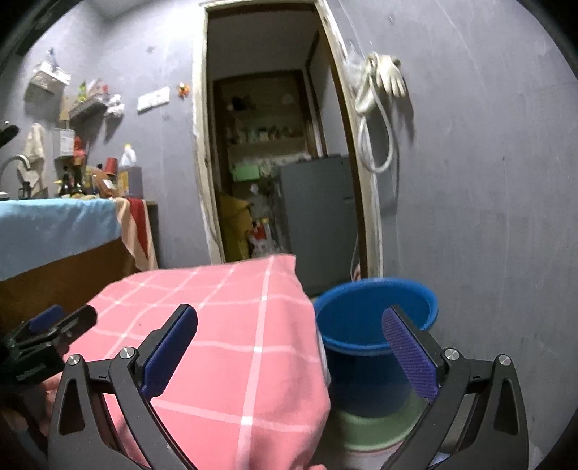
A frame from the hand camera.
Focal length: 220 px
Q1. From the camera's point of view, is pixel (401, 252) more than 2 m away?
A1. No

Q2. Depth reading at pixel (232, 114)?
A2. About 1.96 m

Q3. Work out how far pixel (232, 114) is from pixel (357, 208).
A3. About 1.71 m

